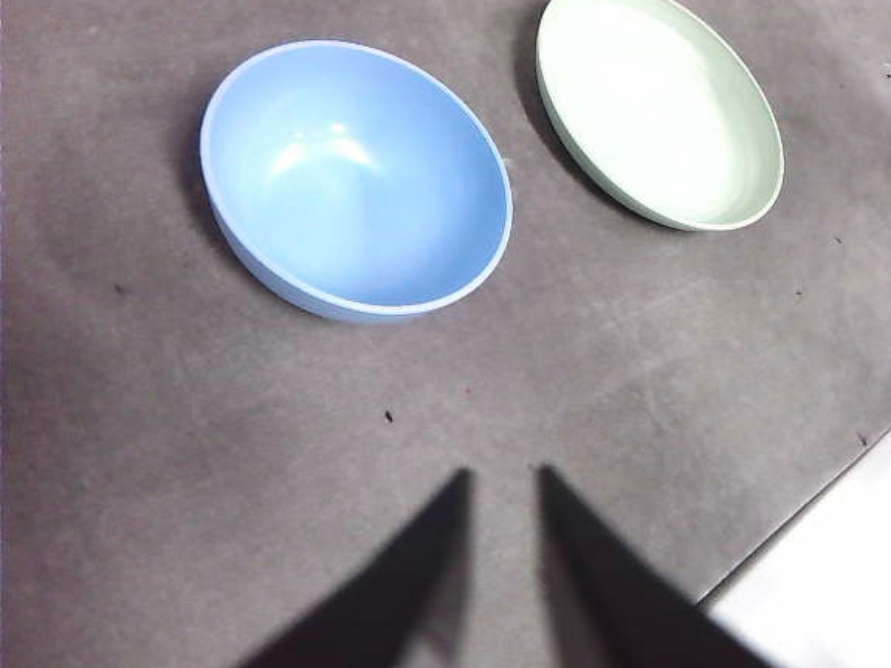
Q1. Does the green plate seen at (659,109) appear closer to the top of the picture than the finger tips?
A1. Yes

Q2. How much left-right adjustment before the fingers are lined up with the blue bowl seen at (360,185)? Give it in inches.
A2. Left 3.0 in

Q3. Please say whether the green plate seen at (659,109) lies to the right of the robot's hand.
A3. Yes

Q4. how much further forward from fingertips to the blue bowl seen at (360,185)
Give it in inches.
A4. Around 10.0 in

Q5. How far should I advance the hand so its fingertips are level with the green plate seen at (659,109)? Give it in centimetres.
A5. Around 42.0 cm

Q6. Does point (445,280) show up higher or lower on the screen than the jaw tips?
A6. Higher

